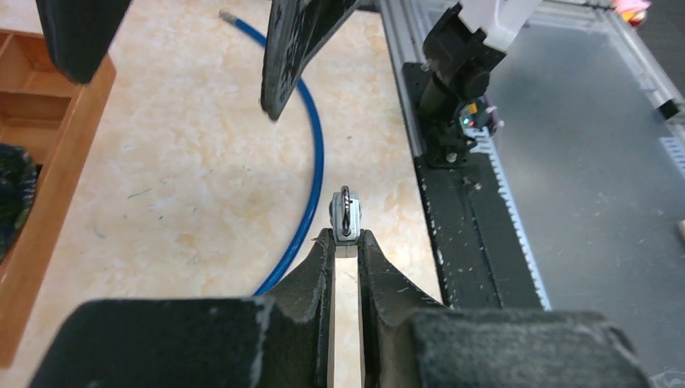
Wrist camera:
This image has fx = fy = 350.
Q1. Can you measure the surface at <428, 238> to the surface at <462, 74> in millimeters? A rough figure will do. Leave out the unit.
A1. 199

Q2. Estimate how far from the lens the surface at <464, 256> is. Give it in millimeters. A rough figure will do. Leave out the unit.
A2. 422

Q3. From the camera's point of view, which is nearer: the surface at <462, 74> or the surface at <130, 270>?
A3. surface at <130, 270>

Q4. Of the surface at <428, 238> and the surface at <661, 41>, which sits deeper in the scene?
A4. surface at <661, 41>

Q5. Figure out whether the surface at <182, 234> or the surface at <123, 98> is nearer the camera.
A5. surface at <182, 234>

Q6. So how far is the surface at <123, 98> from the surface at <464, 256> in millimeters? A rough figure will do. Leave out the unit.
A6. 467

